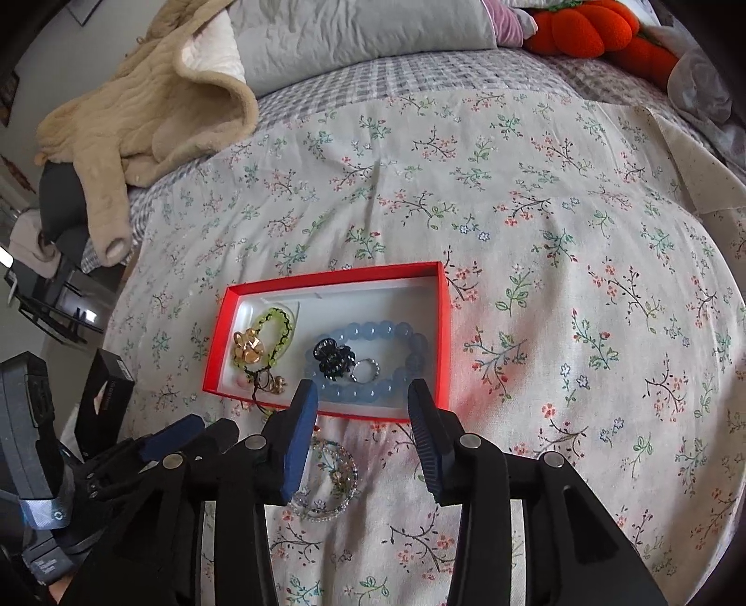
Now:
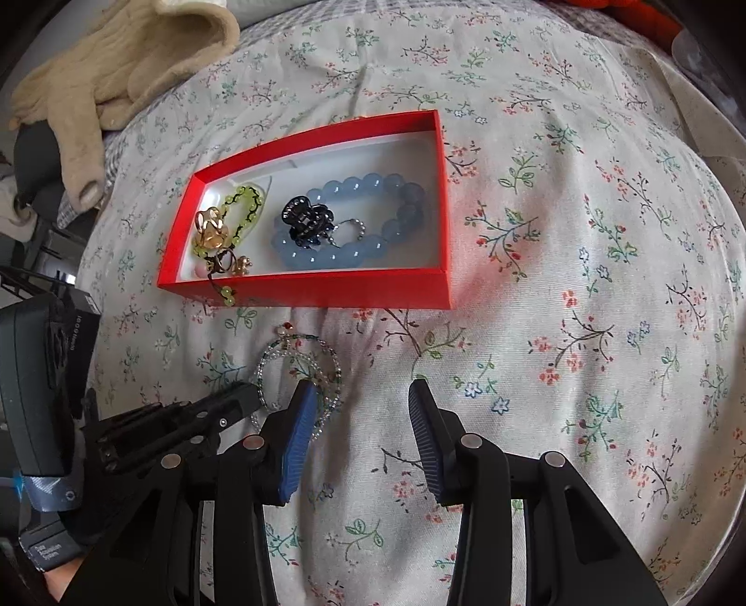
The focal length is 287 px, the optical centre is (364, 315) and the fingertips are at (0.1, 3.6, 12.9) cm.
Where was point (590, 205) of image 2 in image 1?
[578, 319]
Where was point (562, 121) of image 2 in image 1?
[560, 226]
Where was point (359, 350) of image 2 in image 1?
[374, 455]
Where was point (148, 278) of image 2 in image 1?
[185, 363]
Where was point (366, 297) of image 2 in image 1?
[380, 416]
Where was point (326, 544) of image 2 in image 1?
[343, 594]
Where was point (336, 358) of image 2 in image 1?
[353, 461]
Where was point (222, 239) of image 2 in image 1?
[259, 355]
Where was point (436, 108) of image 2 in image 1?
[443, 226]
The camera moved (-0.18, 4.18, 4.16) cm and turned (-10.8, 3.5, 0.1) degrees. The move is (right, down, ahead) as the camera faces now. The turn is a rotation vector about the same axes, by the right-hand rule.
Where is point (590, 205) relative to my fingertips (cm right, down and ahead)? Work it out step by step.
Same point in image 1: (578, 319)
Lens distortion: too large to triangulate
Depth ≈ 13.5 cm
Right of the camera ≈ 14.9 cm
Down from the camera ≈ -7.2 cm
From the fingertips = (right, down, depth) - fingertips = (14.9, -7.2, 13.5) - (0.1, 3.6, 12.9) = (14.8, -10.8, 0.6) cm
Between the fingers? no
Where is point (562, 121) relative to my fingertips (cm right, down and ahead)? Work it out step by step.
Same point in image 1: (560, 226)
Lens distortion: too large to triangulate
Depth ≈ 15.0 cm
Right of the camera ≈ 16.1 cm
Down from the camera ≈ -15.7 cm
From the fingertips = (right, down, depth) - fingertips = (16.1, -15.7, 15.0) - (0.1, 3.6, 12.9) = (16.0, -19.3, 2.1) cm
Between the fingers? no
